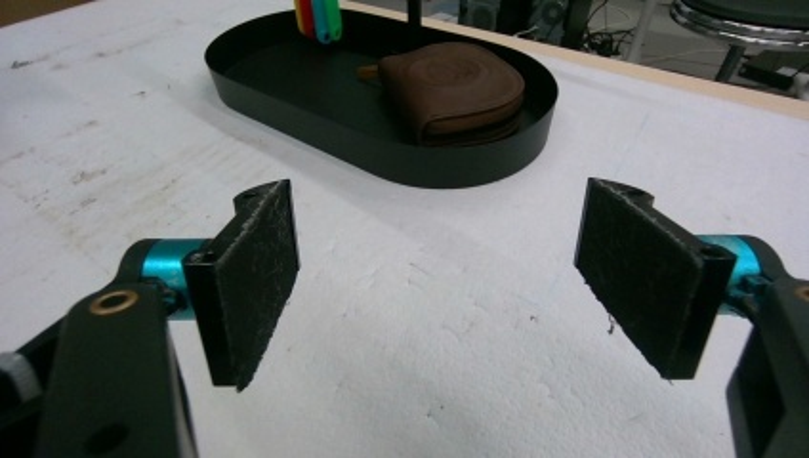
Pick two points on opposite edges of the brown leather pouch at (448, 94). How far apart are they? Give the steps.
Physical size ≈ 10.4 cm
Endpoints: (384, 94), (523, 94)
Size in the image = 523 - 384 = 139 px
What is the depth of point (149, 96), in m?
0.352
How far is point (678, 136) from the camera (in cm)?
28.0
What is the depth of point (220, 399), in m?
0.166
